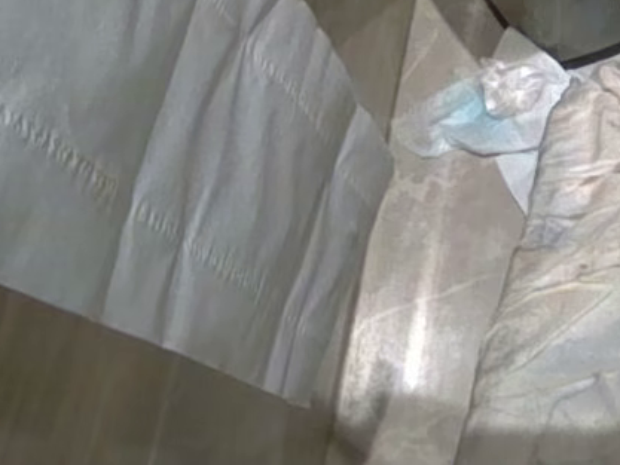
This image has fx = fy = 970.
Who's closer to the camera, pixel (473, 311) or pixel (88, 366)? Answer in a sentence.

Pixel (88, 366) is closer to the camera.

Who's closer to the camera, pixel (265, 443) or pixel (26, 433)? Answer in a sentence.

Pixel (26, 433) is closer to the camera.

Who's closer to the camera, pixel (153, 312) or pixel (289, 161)? Answer in a sentence.

Pixel (153, 312) is closer to the camera.

What is the depth value of pixel (314, 97)? [centimetres] Answer in a sentence.

I'd estimate 29.5 cm.

I'd like to know the distance between pixel (88, 366) and pixel (265, 443). [centimetres] Tell me briefly.

roughly 21.1 cm

